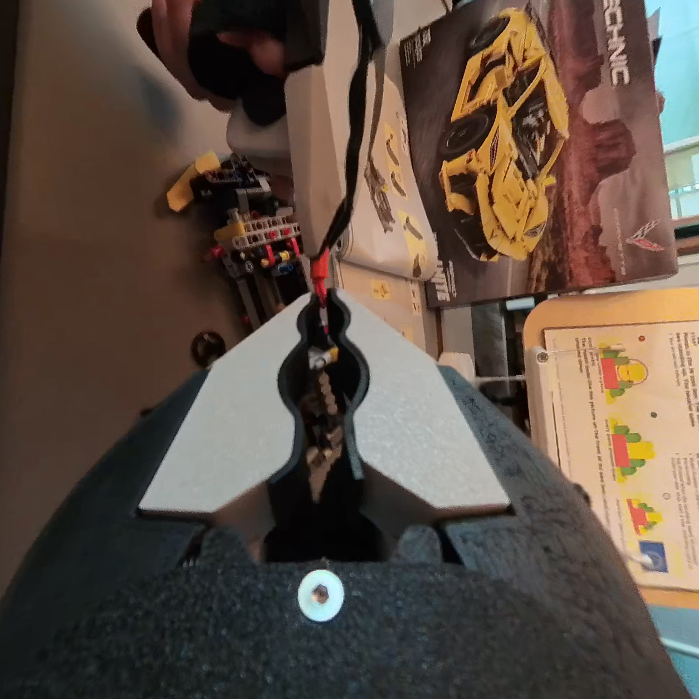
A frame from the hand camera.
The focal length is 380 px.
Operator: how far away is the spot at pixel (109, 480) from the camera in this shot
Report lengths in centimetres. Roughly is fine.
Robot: From where the picture was taken, the spot at pixel (109, 480) is about 7 cm away.
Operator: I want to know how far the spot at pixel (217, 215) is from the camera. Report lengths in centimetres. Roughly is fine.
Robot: The distance between the lens and the spot at pixel (217, 215) is 24 cm.
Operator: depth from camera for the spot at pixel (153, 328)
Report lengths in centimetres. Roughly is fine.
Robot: From the lens, the spot at pixel (153, 328) is about 20 cm away.
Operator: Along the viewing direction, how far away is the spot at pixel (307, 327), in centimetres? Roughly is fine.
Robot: The depth of the spot at pixel (307, 327) is 12 cm.
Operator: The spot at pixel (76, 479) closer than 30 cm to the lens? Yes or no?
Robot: yes
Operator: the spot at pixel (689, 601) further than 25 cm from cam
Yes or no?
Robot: yes
